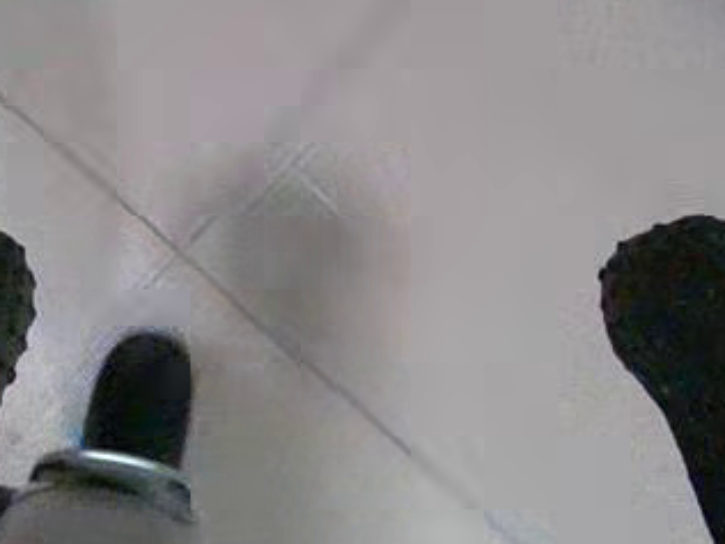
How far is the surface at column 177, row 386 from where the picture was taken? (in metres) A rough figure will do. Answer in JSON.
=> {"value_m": 0.59}
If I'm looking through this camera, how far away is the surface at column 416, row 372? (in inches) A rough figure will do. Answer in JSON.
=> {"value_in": 26}
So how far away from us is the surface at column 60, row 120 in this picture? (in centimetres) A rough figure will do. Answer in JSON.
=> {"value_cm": 61}
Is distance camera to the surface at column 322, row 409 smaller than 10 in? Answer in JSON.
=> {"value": false}
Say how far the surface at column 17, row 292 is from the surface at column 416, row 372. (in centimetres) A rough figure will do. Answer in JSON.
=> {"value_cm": 56}
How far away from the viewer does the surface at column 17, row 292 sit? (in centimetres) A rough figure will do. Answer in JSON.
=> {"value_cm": 10}
